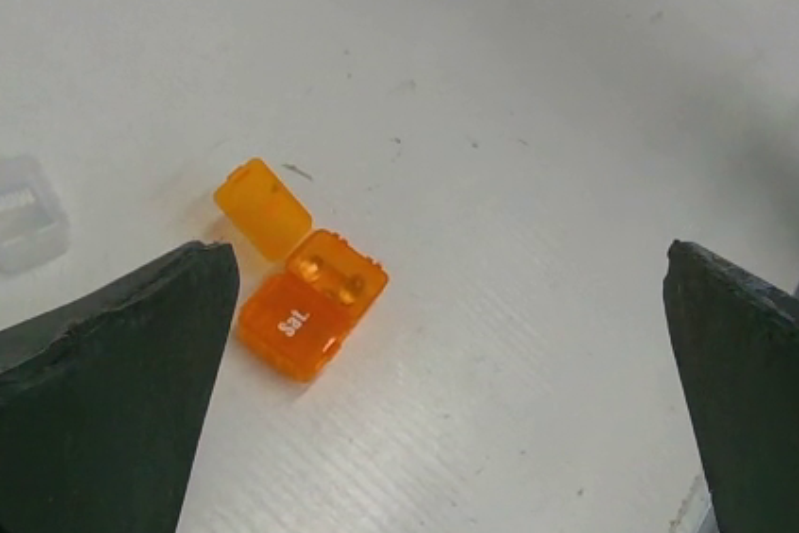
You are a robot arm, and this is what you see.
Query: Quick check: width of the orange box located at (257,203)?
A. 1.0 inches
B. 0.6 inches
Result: A
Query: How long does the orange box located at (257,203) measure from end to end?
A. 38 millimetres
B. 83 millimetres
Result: A
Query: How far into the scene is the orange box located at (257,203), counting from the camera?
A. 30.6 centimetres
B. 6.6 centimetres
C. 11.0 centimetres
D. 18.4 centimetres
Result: A
